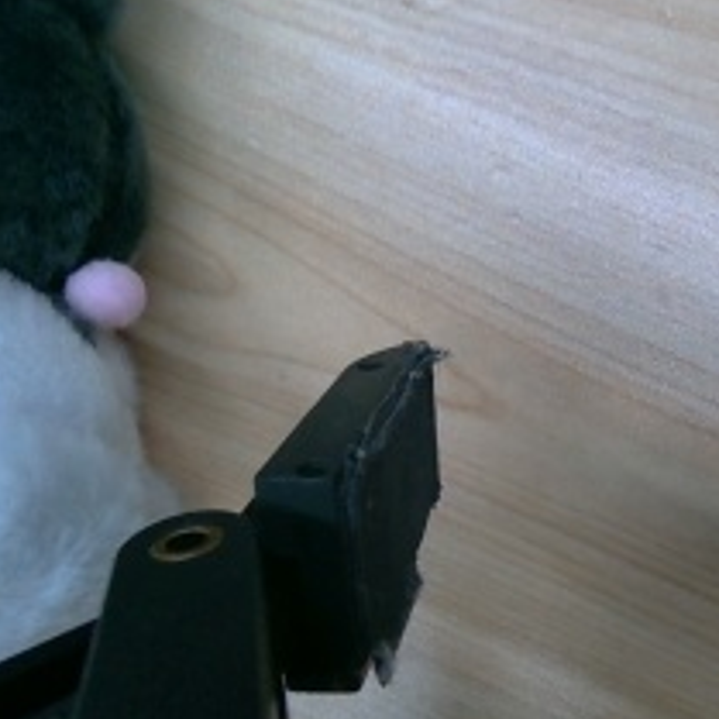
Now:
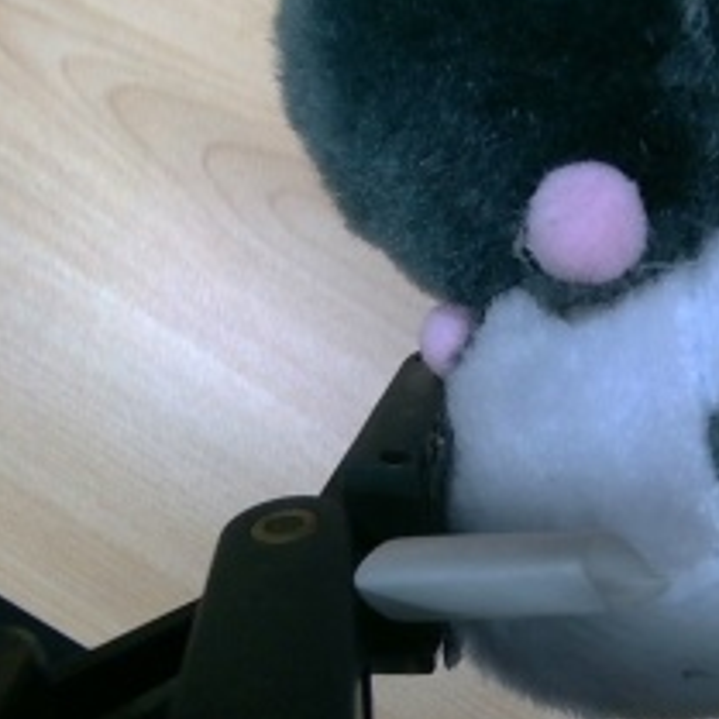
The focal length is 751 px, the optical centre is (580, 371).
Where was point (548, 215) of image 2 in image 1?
out of view
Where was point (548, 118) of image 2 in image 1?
out of view
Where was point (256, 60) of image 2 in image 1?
out of view
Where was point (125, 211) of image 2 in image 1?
out of view
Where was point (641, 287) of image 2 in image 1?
out of view
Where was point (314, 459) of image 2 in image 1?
out of view
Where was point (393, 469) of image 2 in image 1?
on the gripper
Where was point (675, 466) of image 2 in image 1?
out of view
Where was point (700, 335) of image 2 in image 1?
out of view
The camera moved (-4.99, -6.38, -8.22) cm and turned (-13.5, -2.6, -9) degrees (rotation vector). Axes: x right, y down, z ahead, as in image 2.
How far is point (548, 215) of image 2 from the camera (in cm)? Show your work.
Match in image 1: out of view, so can't triangulate
Estimated depth ≈ 5.8 cm
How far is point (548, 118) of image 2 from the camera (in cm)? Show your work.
Match in image 1: out of view, so can't triangulate
Estimated depth ≈ 5.9 cm
